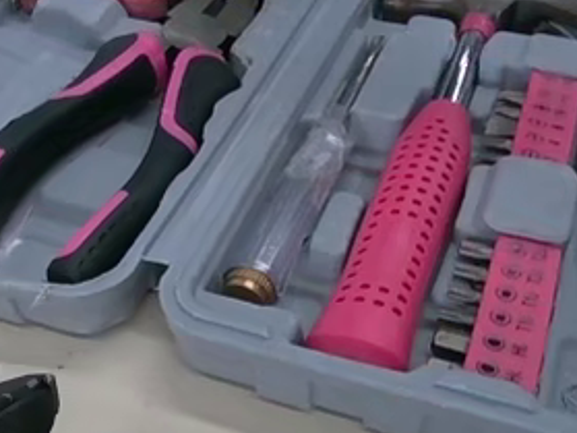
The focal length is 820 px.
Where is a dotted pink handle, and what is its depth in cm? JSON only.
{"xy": [371, 320], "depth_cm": 18.3}
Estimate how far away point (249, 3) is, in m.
0.28
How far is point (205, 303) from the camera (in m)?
0.19
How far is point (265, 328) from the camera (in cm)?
18.1
